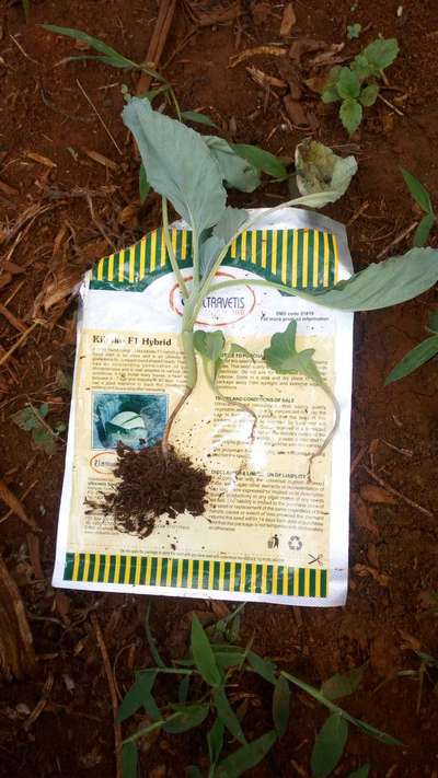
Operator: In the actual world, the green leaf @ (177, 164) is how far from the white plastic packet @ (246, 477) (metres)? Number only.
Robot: 0.15
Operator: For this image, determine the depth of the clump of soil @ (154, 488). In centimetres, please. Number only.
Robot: 47
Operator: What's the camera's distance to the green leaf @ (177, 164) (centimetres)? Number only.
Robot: 45
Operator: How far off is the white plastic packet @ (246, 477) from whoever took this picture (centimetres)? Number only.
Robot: 47
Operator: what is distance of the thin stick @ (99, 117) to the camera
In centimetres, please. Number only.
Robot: 50
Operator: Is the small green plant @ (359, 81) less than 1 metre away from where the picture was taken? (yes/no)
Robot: Yes
